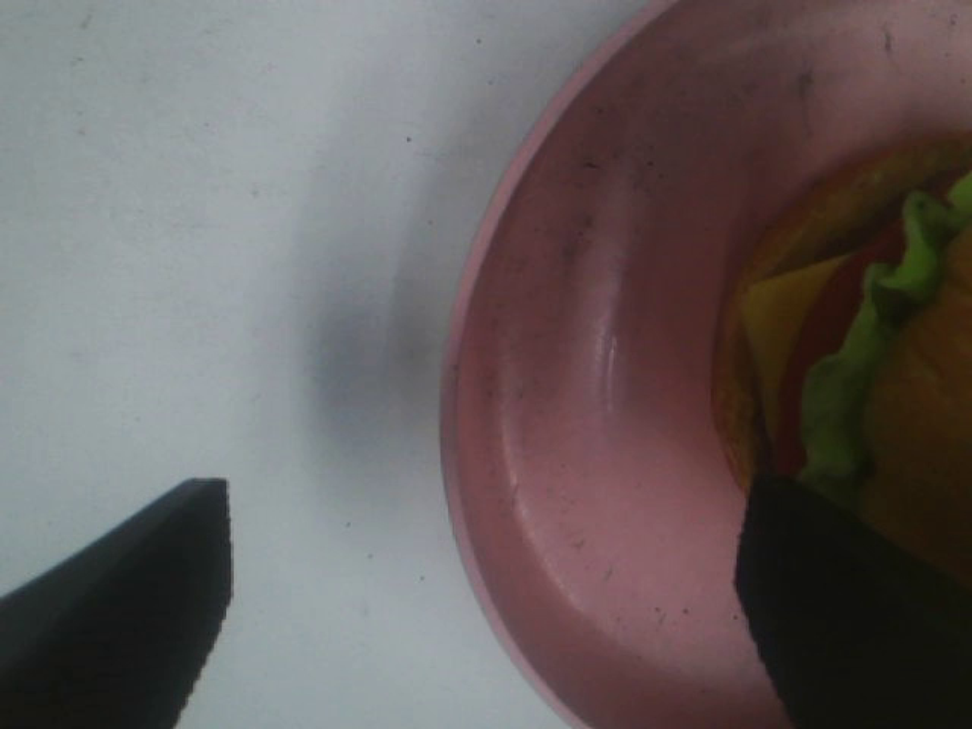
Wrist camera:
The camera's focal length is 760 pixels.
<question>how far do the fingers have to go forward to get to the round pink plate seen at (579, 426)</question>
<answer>64 millimeters</answer>
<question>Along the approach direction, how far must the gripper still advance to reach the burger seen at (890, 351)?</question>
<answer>10 millimeters</answer>
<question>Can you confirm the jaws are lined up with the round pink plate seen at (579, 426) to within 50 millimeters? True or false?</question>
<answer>True</answer>
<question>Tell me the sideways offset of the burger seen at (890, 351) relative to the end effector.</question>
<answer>64 millimeters to the right</answer>
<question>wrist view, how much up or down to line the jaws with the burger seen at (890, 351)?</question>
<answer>26 millimeters up</answer>
